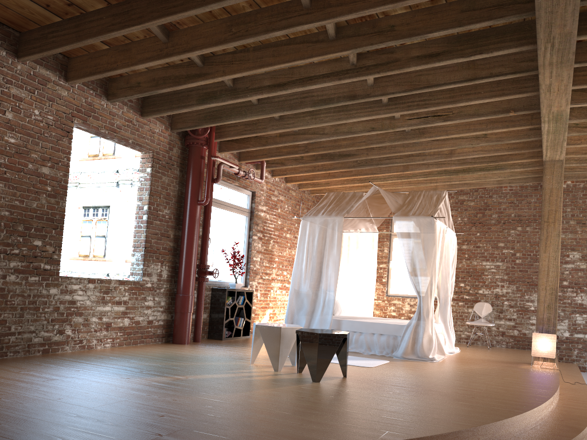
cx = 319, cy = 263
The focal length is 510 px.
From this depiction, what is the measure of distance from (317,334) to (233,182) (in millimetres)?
4574

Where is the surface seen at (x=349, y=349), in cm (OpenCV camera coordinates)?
(48, 132, 774)

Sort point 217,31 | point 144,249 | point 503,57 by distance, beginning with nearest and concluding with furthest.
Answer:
point 217,31 < point 503,57 < point 144,249

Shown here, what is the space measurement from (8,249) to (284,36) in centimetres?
360

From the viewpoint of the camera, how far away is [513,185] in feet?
34.1

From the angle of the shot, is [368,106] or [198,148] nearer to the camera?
[368,106]

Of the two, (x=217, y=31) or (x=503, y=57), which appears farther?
(x=503, y=57)

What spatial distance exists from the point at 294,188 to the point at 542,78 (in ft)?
21.5

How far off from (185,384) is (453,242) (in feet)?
19.3

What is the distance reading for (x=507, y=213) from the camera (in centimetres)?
1040

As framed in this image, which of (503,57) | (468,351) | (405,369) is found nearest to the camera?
(503,57)

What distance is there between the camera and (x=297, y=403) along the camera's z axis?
4.05m

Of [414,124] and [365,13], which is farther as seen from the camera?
[414,124]

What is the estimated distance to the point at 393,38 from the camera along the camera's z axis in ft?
15.6

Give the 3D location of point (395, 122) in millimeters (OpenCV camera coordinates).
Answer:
(1084, -1996, 7164)

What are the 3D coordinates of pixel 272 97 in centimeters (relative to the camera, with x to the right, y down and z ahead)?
(-63, -219, 668)

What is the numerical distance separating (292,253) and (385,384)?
239 inches

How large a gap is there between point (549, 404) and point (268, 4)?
15.3 ft

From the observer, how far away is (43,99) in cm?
552

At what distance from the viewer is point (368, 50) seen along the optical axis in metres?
4.94

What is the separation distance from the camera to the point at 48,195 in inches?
221

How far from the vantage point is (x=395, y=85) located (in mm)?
5968

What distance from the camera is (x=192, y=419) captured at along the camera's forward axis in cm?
336
